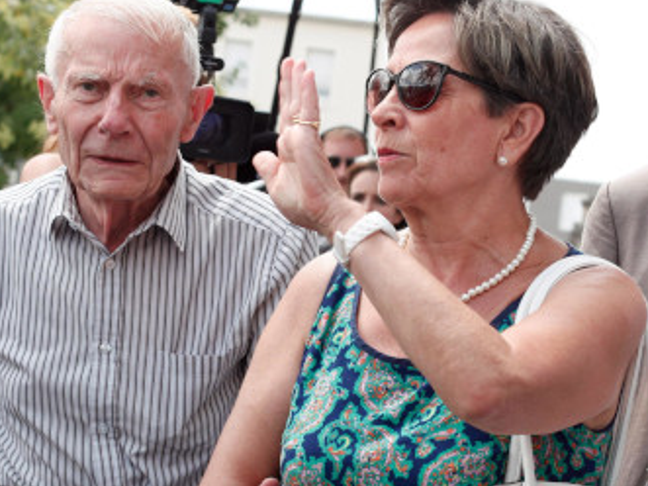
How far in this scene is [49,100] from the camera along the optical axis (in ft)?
10.4

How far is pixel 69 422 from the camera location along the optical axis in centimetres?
304

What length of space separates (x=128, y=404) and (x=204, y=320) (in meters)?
0.23

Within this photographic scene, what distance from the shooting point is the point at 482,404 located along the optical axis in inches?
88.0

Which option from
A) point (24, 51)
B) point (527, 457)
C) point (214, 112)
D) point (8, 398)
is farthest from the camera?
point (24, 51)

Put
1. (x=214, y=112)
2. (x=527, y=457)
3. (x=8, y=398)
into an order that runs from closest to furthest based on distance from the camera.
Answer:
(x=527, y=457) → (x=8, y=398) → (x=214, y=112)

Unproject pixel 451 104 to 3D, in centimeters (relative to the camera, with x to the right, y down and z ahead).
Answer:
(21, -23, 257)

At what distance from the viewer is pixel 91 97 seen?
9.91 feet

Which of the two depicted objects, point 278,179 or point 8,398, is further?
point 8,398

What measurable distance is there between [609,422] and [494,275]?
0.31 m

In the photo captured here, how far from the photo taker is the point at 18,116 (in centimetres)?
3462

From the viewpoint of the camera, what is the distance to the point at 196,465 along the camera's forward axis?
308 centimetres

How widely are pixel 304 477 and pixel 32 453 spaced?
2.58ft

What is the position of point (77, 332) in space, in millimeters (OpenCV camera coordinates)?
(-495, 179, 3087)

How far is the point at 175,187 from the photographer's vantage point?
10.3 feet

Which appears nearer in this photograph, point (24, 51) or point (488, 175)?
point (488, 175)

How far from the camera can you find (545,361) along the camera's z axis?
7.45 feet

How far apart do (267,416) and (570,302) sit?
23.9 inches

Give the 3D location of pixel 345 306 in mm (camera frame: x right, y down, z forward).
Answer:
(38, 111, 2674)

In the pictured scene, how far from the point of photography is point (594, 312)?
2383mm

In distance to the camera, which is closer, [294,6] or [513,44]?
[513,44]

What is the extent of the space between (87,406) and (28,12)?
57.0ft

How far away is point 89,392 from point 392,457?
842 mm
